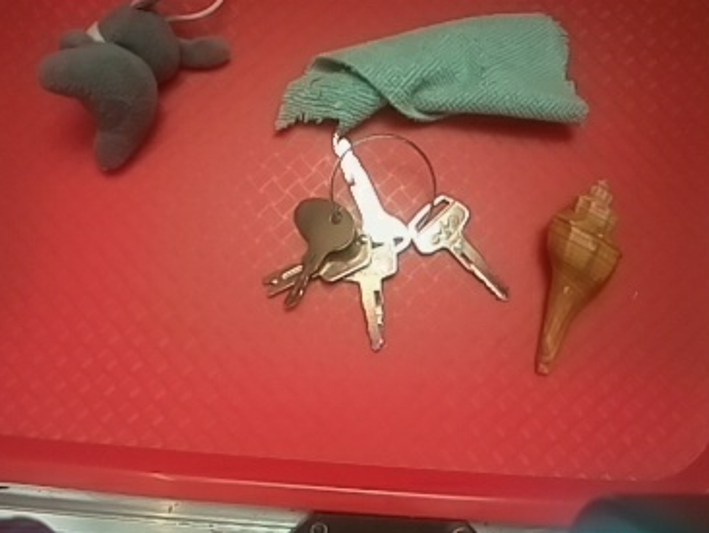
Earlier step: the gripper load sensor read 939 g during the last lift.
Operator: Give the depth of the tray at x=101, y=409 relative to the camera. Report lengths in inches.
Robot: 11.0 inches
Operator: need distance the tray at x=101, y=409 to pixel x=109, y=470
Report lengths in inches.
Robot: 1.1 inches
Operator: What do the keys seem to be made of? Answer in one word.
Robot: Metal
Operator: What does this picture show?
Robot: It shows a red tray holding a ring of keys, a folded green cloth, a brown spiral shell and a grey soft toy.
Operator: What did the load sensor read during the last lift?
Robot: 939 g
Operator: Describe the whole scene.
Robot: A bunch of keys on a metal ring lies in the middle of a red textured tray, with a folded green cloth just above it. A brown spiral shell is on the right, and a grey plush toy is at the upper left. Beyond the tray's lower edge, some metallic and dark parts are visible.
